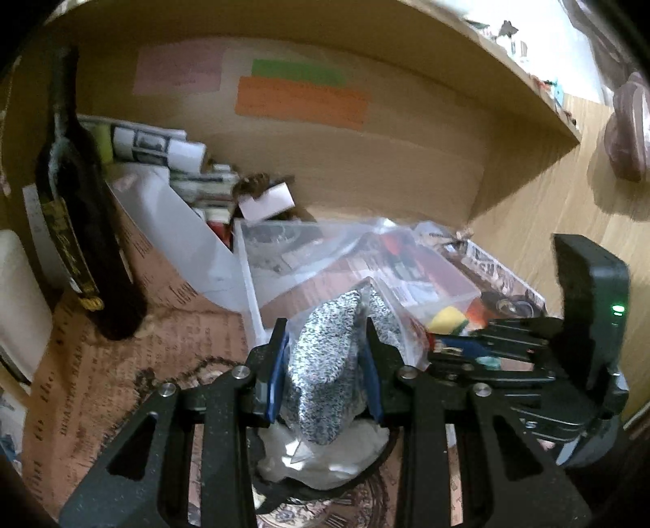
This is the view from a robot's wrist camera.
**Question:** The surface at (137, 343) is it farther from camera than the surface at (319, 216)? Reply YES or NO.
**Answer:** NO

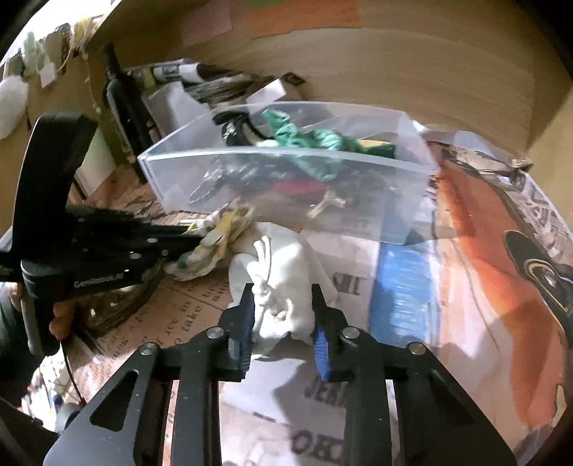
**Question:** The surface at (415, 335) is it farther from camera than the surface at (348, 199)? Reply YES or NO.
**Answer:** NO

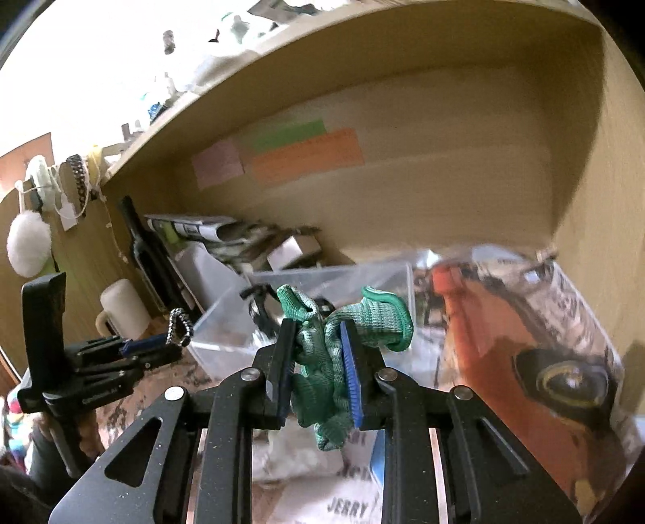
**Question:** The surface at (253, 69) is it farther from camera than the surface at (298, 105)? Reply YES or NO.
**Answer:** NO

